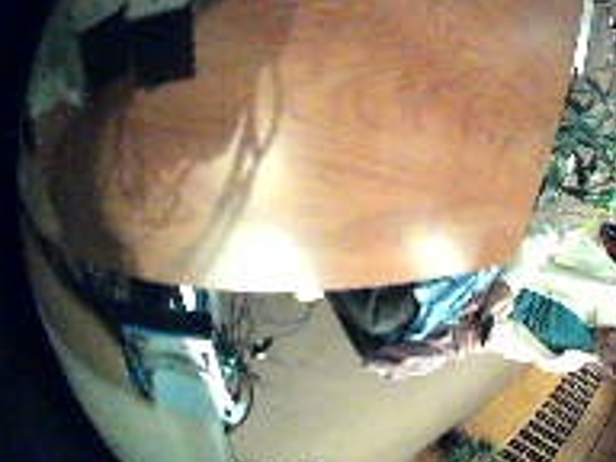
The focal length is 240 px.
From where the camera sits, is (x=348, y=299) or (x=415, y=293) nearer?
(x=415, y=293)

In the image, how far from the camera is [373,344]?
59.4 cm

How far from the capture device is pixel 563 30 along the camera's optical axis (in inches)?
5.43

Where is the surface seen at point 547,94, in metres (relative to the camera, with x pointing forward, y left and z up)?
(0.191, -0.330, 0.201)

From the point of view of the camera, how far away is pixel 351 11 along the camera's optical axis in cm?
14.2

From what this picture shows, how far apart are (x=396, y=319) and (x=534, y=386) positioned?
503.9 centimetres

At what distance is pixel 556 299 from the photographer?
17.98 inches

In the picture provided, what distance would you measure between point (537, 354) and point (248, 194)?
0.912 m

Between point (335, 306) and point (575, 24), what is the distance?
84.3 cm

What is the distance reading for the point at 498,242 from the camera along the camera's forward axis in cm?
29.4

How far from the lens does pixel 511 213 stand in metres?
0.274

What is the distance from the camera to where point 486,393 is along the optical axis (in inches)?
115.91

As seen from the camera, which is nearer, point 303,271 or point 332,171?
point 332,171

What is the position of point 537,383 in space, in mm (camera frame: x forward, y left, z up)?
(2819, -3539, -3252)

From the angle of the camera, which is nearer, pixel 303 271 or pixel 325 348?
pixel 303 271

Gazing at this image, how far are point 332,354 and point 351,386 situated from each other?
1.460 ft

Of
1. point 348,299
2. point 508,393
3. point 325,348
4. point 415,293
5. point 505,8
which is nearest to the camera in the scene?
point 505,8

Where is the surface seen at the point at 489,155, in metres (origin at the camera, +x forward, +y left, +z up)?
(0.220, -0.207, 0.087)

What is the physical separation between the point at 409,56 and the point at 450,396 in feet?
11.297

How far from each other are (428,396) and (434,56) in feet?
9.613

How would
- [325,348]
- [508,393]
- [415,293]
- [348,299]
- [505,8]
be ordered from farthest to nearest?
[508,393]
[325,348]
[348,299]
[415,293]
[505,8]

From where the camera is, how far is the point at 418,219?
0.237 meters

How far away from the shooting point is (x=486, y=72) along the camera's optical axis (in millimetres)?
172
